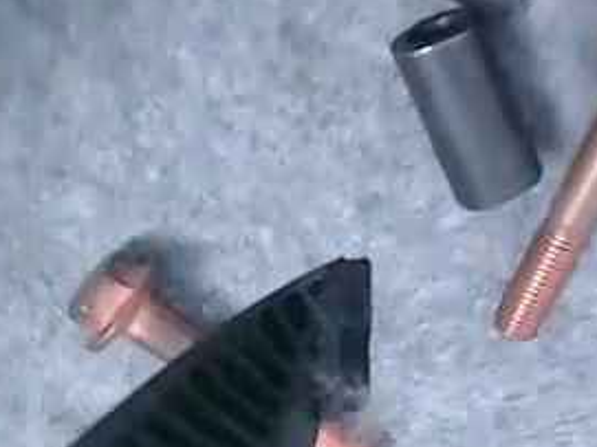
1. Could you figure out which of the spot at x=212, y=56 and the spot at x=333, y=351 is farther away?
The spot at x=212, y=56.
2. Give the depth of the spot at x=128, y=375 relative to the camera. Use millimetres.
230 millimetres.
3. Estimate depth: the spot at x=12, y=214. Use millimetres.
214 millimetres.
